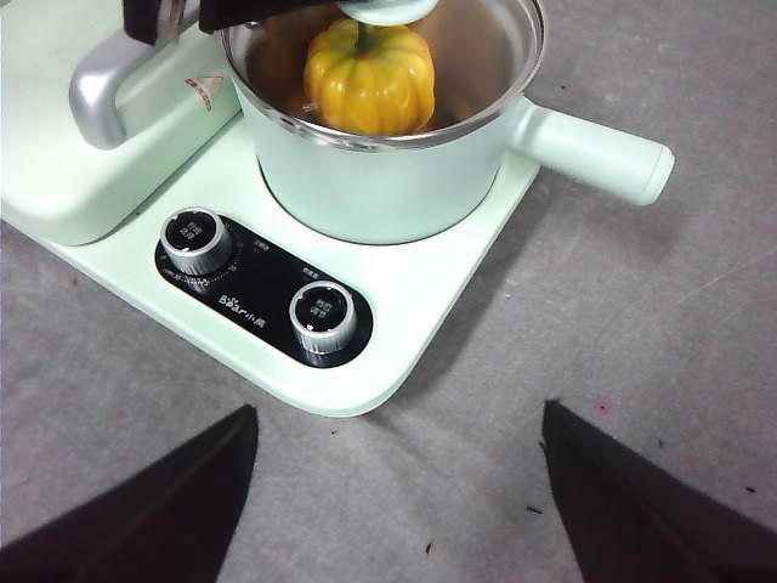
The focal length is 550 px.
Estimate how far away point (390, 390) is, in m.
0.283
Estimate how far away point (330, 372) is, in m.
0.281
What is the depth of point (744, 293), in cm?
37.5
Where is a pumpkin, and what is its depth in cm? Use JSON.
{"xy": [368, 74], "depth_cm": 31.3}
